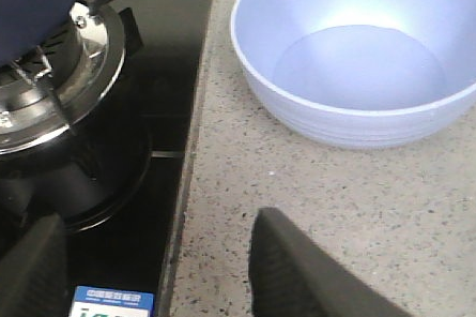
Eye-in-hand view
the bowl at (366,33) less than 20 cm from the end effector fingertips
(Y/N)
N

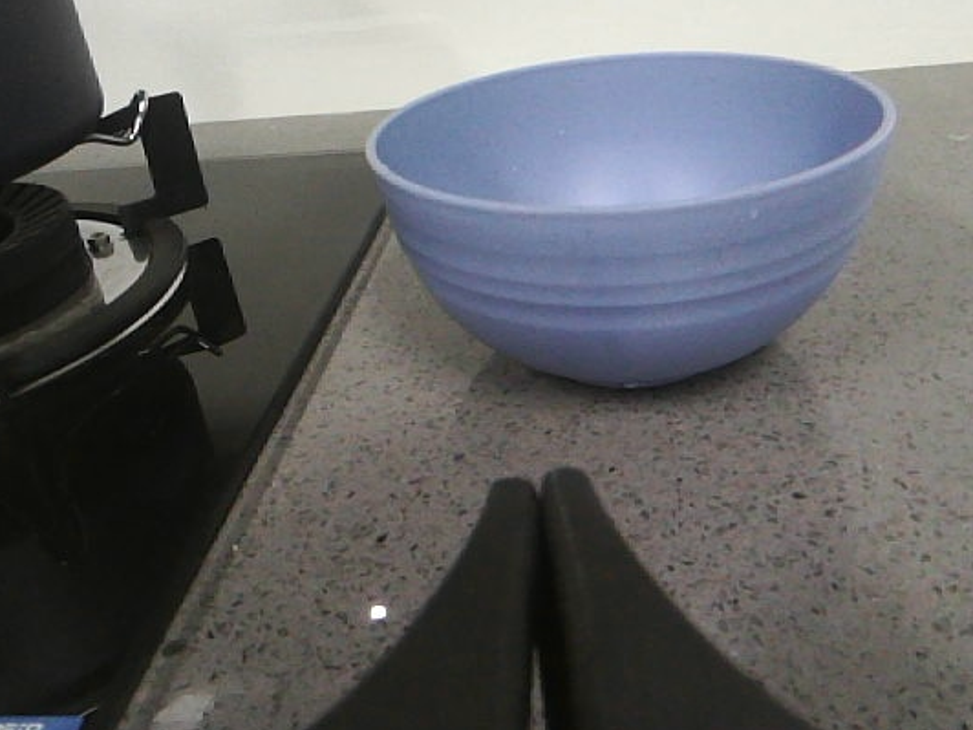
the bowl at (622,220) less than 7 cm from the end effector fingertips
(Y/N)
N

